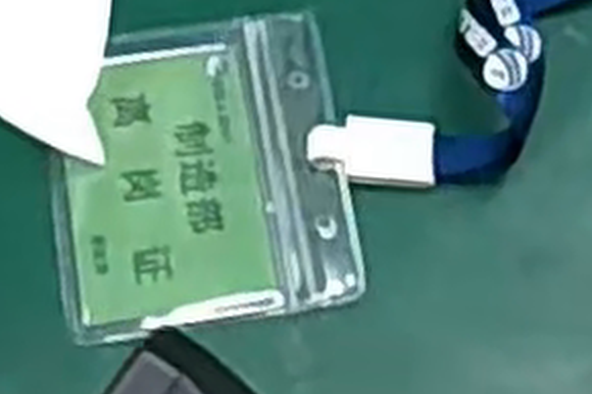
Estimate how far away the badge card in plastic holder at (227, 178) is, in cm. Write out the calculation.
Edges: (55, 240), (352, 193)
Actual size ≈ 9.0 cm
Apparent size = √((352 - 55)² + (240 - 193)²) = 301 px
Focal length ≈ 1460 px
Depth = focal length × actual size / apparent size = 1460 × 9.0 / 301 = 43.7 cm
